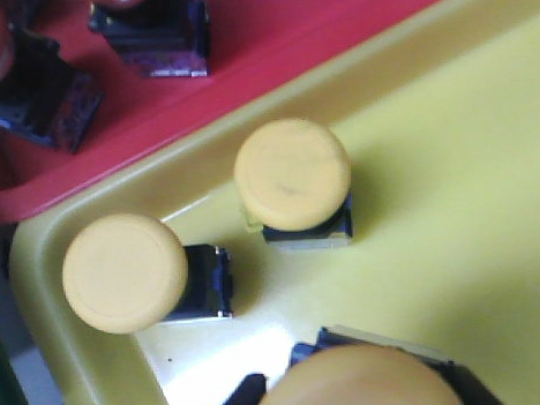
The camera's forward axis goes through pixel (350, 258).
<question>What translation vector, in inches, points from the camera to the yellow button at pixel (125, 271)? Axes: x forward, y left, z up.</question>
<answer>(7.0, 2.8, -0.2)</answer>
